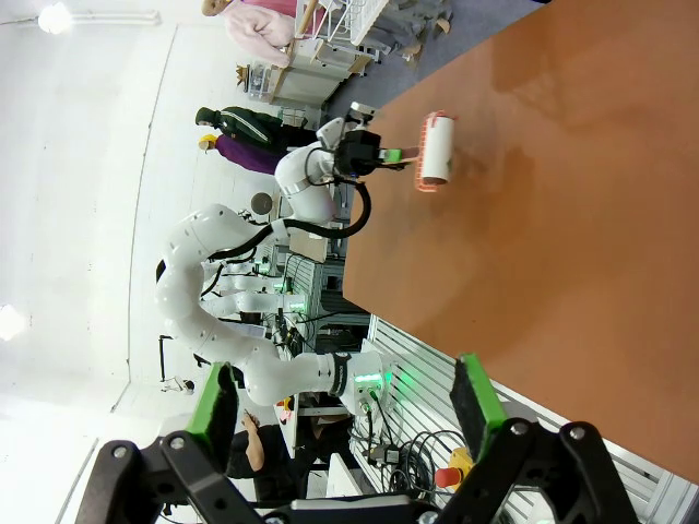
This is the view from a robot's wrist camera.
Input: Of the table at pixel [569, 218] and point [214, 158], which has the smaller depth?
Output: table at pixel [569, 218]
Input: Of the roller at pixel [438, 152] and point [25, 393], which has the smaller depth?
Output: roller at pixel [438, 152]
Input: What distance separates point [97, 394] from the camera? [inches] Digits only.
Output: 147
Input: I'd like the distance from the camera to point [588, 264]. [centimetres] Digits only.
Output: 43
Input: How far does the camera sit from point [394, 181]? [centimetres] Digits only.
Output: 106
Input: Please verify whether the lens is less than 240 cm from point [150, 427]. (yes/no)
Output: no
